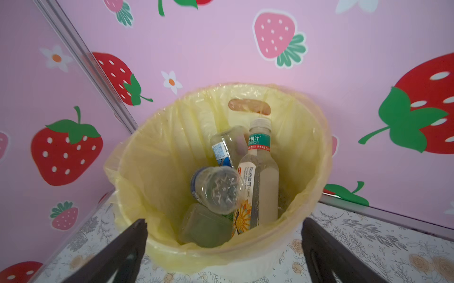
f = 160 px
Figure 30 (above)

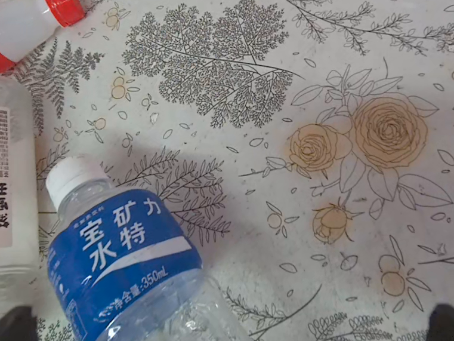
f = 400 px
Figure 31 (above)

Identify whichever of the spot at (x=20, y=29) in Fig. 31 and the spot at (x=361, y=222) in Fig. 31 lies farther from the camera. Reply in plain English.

The spot at (x=20, y=29) in Fig. 31.

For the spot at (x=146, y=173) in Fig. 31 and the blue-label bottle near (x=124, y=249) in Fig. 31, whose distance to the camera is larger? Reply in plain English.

The spot at (x=146, y=173) in Fig. 31 is further away.

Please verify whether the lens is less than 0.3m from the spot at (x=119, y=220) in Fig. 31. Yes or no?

yes

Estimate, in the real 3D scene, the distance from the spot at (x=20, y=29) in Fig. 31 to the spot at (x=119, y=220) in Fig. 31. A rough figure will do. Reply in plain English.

approx 0.18m

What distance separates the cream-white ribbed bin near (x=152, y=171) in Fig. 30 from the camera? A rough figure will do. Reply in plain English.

About 0.27m.

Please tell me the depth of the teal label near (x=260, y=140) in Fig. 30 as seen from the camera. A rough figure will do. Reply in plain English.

That's 0.28m.

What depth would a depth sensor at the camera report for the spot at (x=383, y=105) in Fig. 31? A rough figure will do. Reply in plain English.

The spot at (x=383, y=105) in Fig. 31 sits about 0.22m away.

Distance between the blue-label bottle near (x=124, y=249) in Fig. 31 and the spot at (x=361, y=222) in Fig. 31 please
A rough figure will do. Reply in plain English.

Around 0.12m, point to point.

